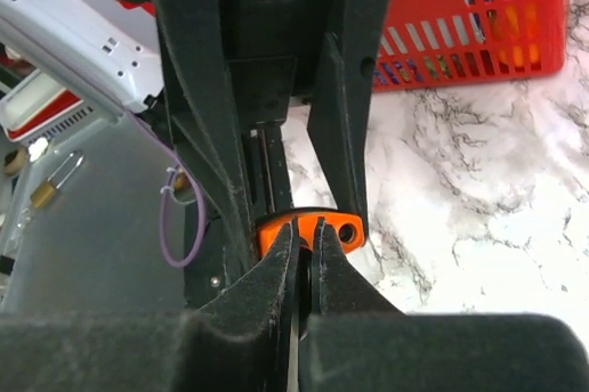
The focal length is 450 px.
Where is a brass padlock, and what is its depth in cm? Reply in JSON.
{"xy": [41, 197], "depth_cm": 81.0}
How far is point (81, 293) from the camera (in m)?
0.62
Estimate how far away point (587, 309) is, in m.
0.32
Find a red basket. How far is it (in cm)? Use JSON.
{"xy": [477, 15], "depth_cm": 38.1}
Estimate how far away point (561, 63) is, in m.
0.41
